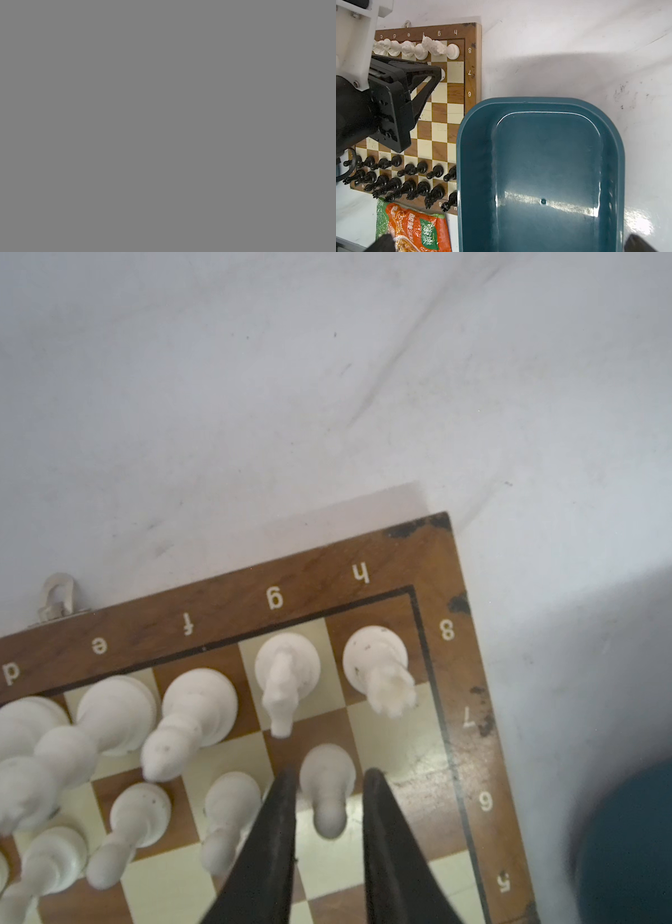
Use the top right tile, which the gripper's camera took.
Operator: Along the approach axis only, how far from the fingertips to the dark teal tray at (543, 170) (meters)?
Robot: 0.164 m more.
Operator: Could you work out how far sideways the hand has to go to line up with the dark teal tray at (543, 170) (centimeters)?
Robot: Maybe 4.5 cm to the right.
